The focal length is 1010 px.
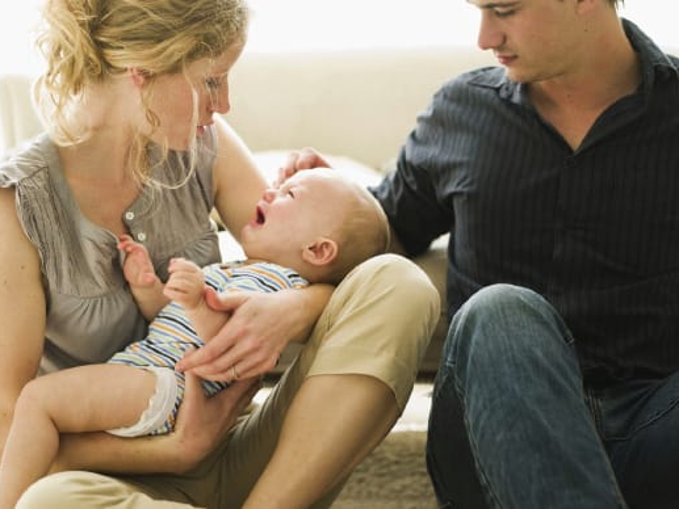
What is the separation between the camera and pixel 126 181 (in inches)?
58.5

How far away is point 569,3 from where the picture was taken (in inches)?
63.7

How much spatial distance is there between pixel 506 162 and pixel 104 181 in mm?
659

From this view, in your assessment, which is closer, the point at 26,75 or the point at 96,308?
the point at 96,308

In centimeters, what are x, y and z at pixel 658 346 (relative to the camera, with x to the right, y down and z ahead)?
(52, 15, 163)

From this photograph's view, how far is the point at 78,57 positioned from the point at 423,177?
0.70m

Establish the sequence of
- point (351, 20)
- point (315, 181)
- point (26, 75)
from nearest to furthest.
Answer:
point (315, 181), point (26, 75), point (351, 20)

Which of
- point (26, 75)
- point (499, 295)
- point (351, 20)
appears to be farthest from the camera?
point (351, 20)

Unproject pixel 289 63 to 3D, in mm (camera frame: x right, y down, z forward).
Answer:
(-137, -525, 2764)

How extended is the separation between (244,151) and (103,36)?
1.33 ft

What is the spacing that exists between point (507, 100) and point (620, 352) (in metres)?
0.46

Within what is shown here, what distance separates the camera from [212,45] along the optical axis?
1.36 m

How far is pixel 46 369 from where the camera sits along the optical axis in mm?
1513

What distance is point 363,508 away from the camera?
2.07 metres

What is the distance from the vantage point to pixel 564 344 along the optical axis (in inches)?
51.7

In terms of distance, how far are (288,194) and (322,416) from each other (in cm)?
40

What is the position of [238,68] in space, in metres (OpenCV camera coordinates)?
(-0.28, -0.51, 2.74)

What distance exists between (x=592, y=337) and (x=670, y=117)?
0.38 metres

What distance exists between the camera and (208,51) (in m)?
1.36

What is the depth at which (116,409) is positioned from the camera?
1345 millimetres

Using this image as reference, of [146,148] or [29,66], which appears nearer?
[146,148]

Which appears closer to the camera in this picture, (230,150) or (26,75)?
(230,150)

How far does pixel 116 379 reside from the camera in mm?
1347
